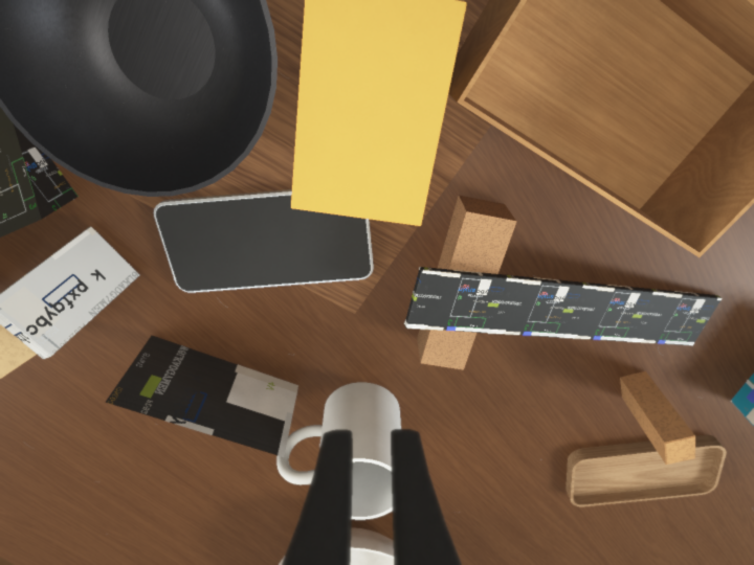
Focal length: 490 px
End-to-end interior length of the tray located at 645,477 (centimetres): 14.1 centimeters
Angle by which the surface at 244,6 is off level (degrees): 52 degrees
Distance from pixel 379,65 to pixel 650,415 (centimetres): 35.1 centimeters
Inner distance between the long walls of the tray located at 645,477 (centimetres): 6.6 centimeters
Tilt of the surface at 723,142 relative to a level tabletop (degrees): 90 degrees
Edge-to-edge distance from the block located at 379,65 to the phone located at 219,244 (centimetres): 1.3 centimeters
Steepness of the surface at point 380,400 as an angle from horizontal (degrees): 90 degrees
